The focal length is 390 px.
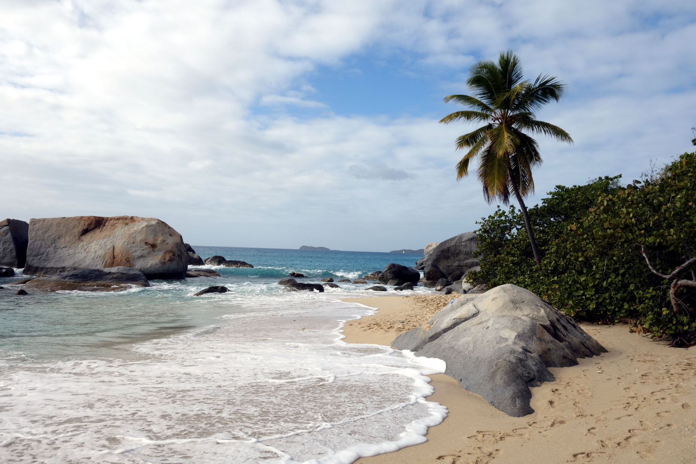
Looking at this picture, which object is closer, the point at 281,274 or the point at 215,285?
the point at 215,285

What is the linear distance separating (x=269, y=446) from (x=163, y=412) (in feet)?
4.69

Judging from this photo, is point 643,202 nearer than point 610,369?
No

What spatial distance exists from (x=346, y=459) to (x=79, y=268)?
78.9 feet

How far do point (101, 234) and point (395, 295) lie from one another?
17342mm

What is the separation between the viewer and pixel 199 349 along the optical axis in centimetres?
726

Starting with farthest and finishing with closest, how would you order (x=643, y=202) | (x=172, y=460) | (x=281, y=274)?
(x=281, y=274)
(x=643, y=202)
(x=172, y=460)

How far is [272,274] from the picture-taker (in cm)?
3575

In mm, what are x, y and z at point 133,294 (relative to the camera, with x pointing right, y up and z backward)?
(-9206, -2682, -16891)

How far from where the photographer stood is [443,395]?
479cm

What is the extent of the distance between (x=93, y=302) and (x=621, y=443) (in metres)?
15.7

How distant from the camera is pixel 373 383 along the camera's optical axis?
528 centimetres

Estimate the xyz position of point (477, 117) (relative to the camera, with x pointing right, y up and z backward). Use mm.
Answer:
(4644, 4105, -14117)

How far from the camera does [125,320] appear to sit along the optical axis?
34.4 feet

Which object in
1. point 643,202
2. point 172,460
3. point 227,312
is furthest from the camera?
point 227,312

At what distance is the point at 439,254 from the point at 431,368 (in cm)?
2658

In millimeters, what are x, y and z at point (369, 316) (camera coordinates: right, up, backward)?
(651, -2585, -12055)

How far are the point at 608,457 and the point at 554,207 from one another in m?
12.1

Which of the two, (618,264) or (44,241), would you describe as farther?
(44,241)

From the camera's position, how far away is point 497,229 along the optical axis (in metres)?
14.7

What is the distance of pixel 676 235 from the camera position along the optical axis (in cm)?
583

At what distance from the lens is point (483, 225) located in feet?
48.6

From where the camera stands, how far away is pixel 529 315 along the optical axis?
19.7 feet
